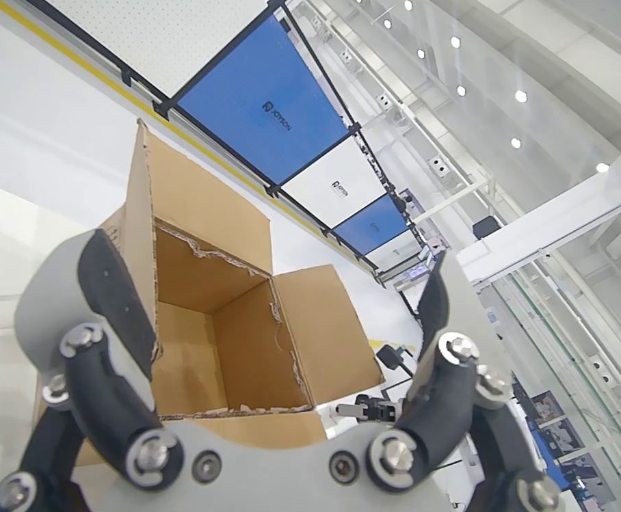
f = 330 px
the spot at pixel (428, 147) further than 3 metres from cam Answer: yes
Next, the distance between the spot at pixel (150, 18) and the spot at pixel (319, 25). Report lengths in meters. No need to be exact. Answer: roughly 5.2 metres
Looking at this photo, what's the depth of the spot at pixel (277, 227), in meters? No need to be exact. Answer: Somewhere near 3.1 metres.
